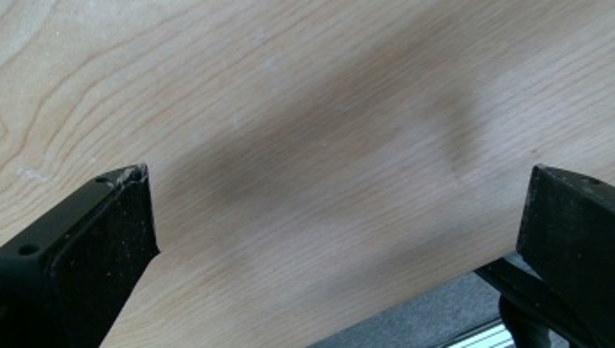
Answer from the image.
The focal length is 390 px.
**How much is the distance from pixel (x=0, y=68) to pixel (x=592, y=36)? Report lengths in centimeters. Tell me briefly.**
Straight line: 15.4 cm.

**Find the distance between pixel (x=0, y=68) and the camera. Report lengths in centimeters. Tell me briefly.**
10.2 cm.

**Tell me the distance between the camera and pixel (x=215, y=249). Report lengths in centimeters. Tell me briefly.**
Depth: 12.6 cm.

